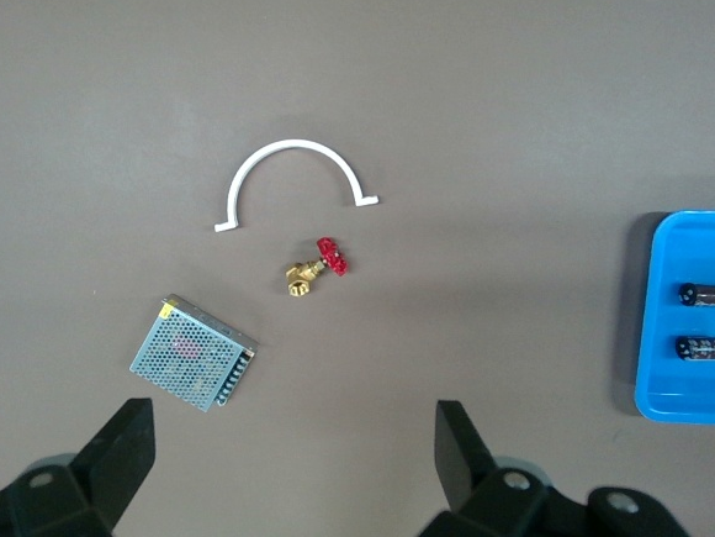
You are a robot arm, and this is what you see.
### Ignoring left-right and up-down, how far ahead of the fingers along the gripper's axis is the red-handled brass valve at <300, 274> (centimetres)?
41.3

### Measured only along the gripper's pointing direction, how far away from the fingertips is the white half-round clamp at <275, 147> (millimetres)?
423

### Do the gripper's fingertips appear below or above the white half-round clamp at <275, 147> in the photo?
below

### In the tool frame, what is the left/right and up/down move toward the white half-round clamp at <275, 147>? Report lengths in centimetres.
left by 4.9, up by 14.3

